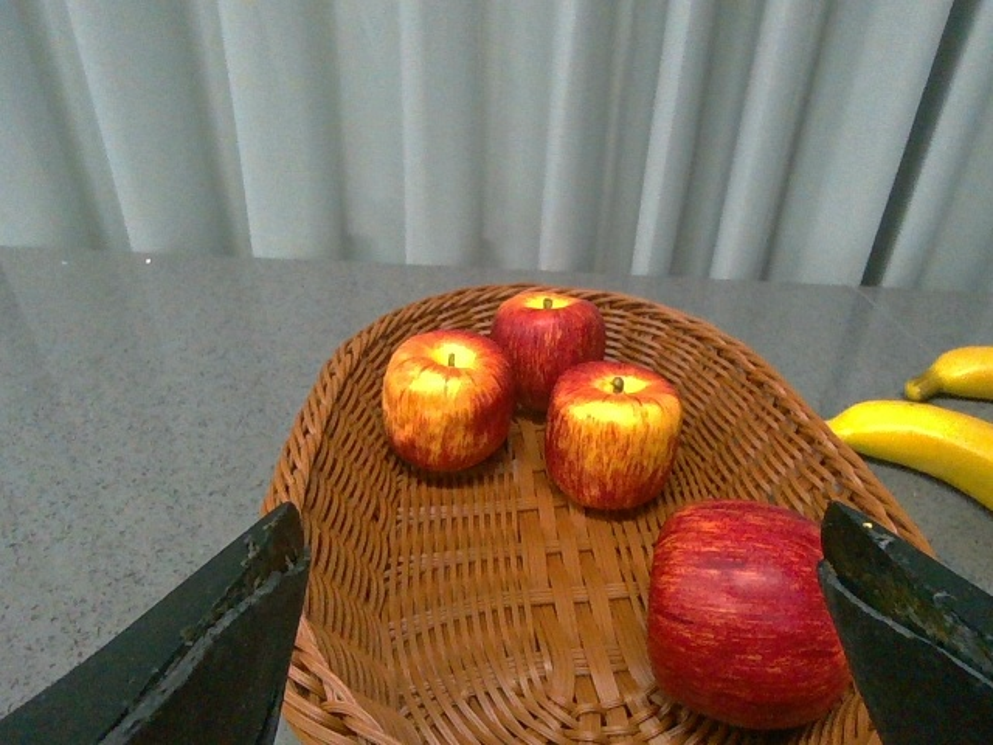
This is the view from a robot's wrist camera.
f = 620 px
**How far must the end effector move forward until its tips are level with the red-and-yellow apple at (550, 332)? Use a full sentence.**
Ignoring sideways offset, the red-and-yellow apple at (550, 332) is ahead of the fingertips along the approach axis by 22.9 centimetres.

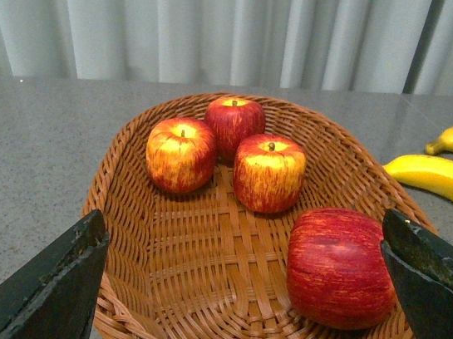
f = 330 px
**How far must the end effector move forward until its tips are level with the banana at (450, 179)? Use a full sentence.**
Ignoring sideways offset, the banana at (450, 179) is ahead of the fingertips along the approach axis by 20.3 centimetres.

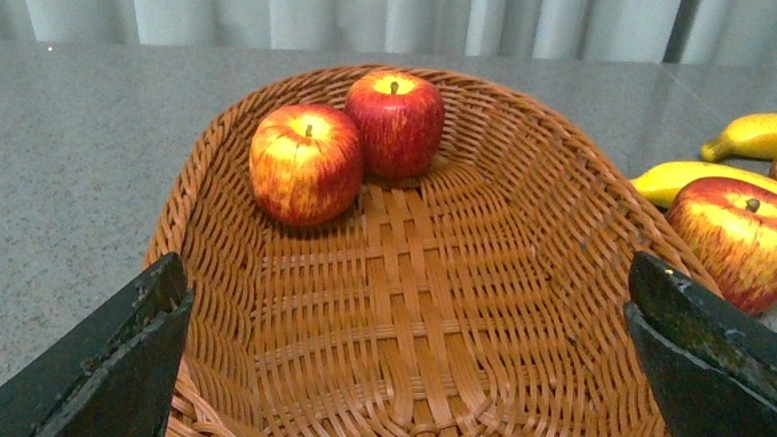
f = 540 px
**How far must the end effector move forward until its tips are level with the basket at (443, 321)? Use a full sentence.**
Ignoring sideways offset, the basket at (443, 321) is ahead of the fingertips along the approach axis by 11.2 centimetres.

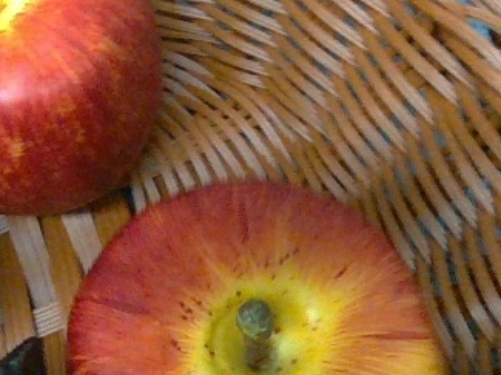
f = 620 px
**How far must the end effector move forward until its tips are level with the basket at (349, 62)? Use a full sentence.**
Ignoring sideways offset, the basket at (349, 62) is ahead of the fingertips along the approach axis by 8.3 centimetres.

